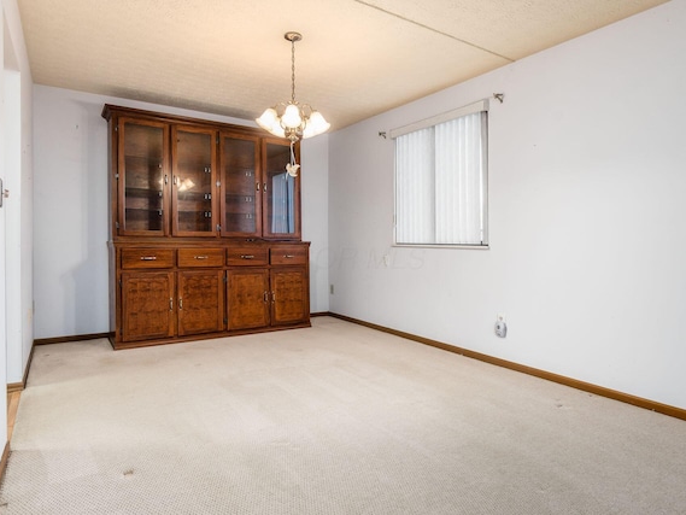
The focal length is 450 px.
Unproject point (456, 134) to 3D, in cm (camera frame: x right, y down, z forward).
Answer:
(102, -110, 401)

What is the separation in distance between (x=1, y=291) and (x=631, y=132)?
3.48 metres

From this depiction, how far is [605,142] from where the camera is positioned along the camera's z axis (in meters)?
2.90

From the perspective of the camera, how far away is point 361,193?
17.5 feet

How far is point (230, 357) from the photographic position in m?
3.80

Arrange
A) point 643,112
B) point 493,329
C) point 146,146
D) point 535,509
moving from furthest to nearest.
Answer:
point 146,146 → point 493,329 → point 643,112 → point 535,509

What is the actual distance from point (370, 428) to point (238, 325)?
103 inches

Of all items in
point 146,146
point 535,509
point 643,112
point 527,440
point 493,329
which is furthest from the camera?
point 146,146

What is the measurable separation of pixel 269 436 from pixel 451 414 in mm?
1035

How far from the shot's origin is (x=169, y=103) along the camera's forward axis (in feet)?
15.2

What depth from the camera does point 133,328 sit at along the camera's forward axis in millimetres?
4133

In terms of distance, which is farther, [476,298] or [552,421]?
[476,298]

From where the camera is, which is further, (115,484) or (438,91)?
(438,91)

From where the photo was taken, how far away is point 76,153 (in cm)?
442

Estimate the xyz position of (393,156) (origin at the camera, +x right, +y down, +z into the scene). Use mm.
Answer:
(542, -1082, 4794)

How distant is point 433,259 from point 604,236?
5.34 feet

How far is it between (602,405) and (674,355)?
0.50 m

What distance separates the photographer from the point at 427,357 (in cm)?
384

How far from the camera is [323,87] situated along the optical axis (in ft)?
13.6

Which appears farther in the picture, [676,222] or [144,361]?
[144,361]

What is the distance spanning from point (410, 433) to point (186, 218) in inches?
129

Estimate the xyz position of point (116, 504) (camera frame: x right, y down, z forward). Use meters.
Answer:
(-0.84, 0.92, 1.69)

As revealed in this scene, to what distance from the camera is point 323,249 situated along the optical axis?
19.6 ft
